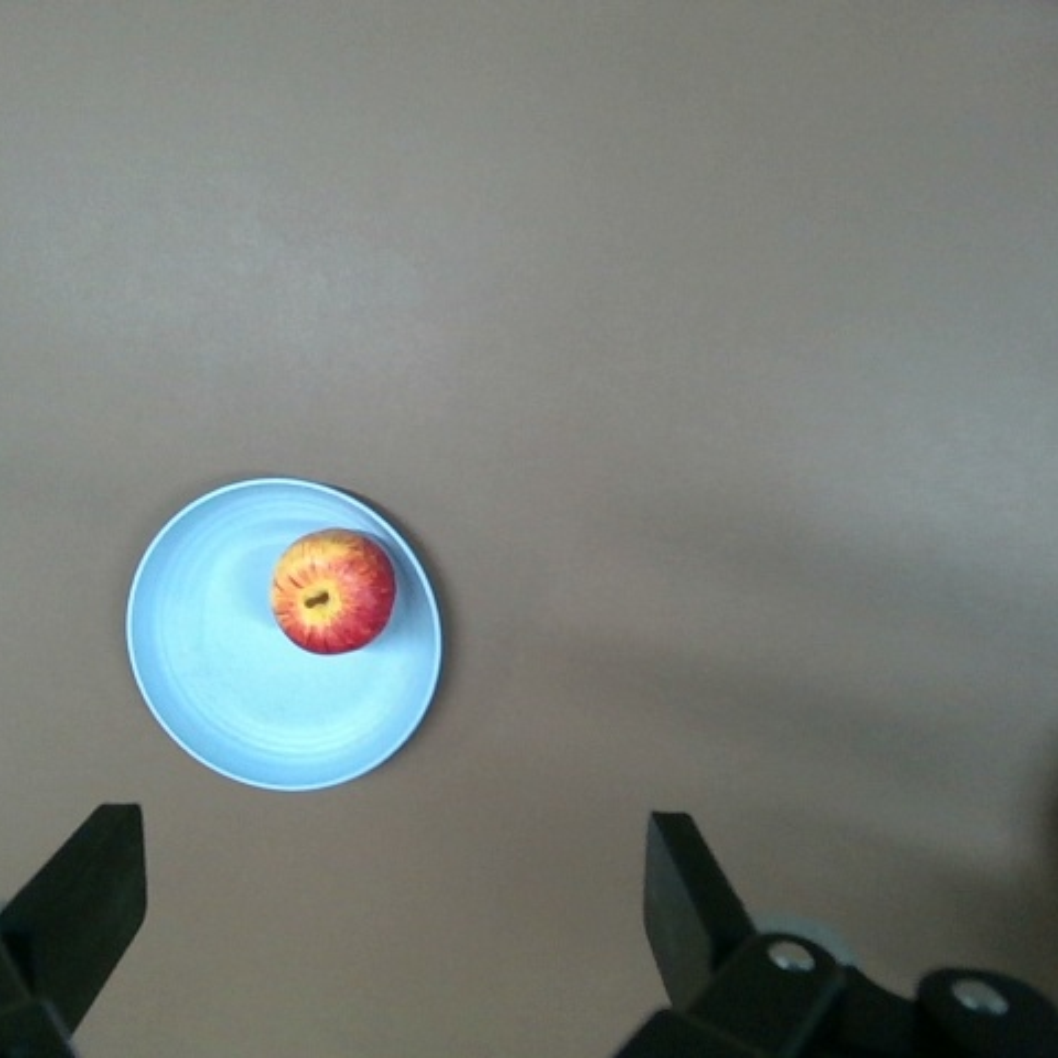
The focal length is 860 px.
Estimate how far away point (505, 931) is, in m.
0.571
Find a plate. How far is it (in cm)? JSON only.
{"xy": [234, 686], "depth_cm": 56.0}
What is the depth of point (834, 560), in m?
0.516
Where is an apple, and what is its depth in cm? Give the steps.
Location: (336, 591)
Edges: (272, 591), (395, 591)
Size in the image = 395 - 272 = 123 px
Real size: about 7.1 cm
Depth = focal length * real size / size in the image = 860 * 7.1 / 123 = 49.6 cm
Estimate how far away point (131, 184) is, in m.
0.524
